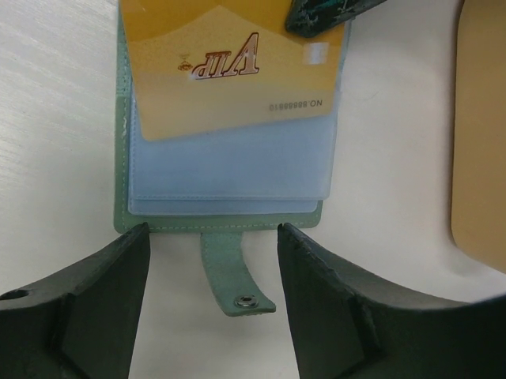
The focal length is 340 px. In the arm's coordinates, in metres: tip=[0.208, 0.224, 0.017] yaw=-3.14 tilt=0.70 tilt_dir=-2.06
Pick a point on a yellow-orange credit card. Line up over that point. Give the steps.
Yellow-orange credit card: pixel (228, 73)
Spot straight below the gripper: (207, 223)
Offset right in the image ≈ 0.007 m
Offset up in the image ≈ 0.064 m
Image right, in the arm's axes = (cos(yaw), sin(yaw)) = (cos(-3.14), sin(-3.14)) = (-1.000, -0.002)
Image up, in the arm's axes = (-sin(yaw), cos(yaw)) = (0.002, -1.000)
Move = offset right · image right + offset up · image up = 0.007 · (-1.000, -0.002) + 0.064 · (0.002, -1.000) = (-0.007, -0.064) m
Goal = tip + move = (0.208, 0.224) + (-0.007, -0.064) = (0.201, 0.160) m
Length of the move = √((-0.007)² + (-0.064)²) = 0.064 m
Already lined up (within 0.02 m)? 0.064 ≥ 0.02, so no
